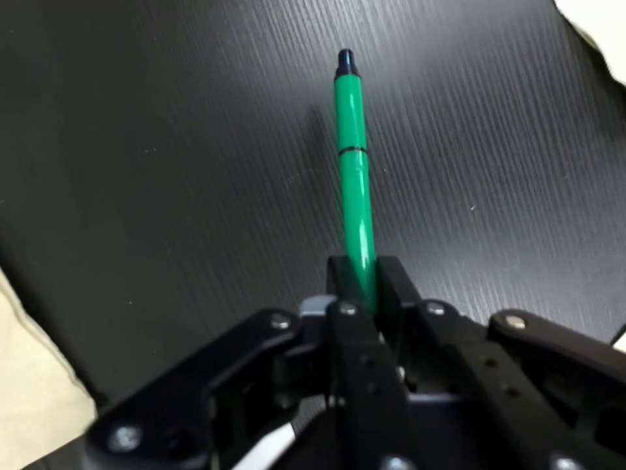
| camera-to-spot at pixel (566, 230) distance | 12.6 inches. |
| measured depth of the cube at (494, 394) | Not visible. |
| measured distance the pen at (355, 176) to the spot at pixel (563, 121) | 7.5 inches. |
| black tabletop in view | Yes. |
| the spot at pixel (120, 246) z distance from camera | 11.9 inches. |
